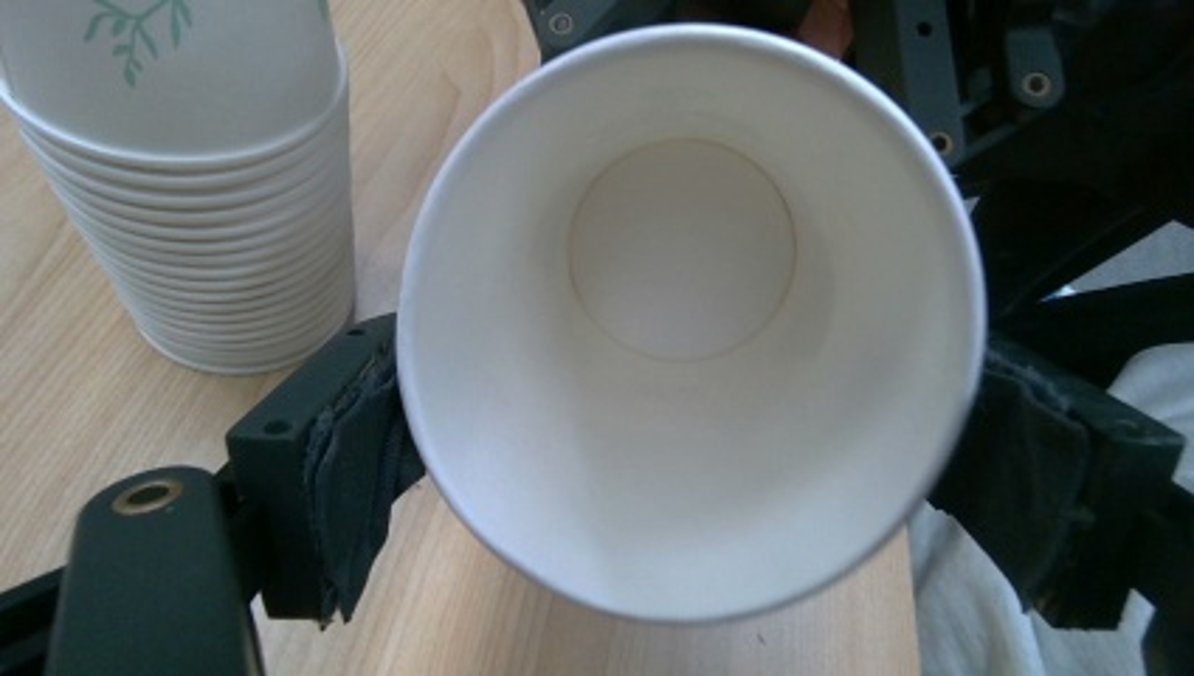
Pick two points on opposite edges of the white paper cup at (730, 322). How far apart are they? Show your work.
True size ≈ 7.1 cm
Edges: (398, 322), (981, 322)
Size in pixels = 981 - 398 = 583 px
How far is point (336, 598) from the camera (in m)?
0.07
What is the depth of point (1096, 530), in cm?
6.7
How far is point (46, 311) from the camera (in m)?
0.20
